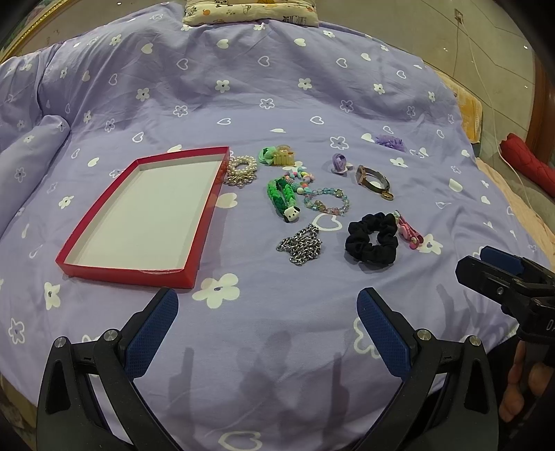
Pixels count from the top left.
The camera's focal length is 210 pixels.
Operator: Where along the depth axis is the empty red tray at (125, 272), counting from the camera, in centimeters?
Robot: 17.0cm
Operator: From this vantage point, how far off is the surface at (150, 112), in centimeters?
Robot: 47.5cm
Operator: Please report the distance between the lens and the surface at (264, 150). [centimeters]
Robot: 40.0cm
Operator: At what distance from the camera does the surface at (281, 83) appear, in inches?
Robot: 21.1in
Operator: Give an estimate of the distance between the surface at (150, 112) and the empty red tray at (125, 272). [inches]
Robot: 20.4in
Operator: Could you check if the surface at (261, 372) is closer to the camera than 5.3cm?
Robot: no
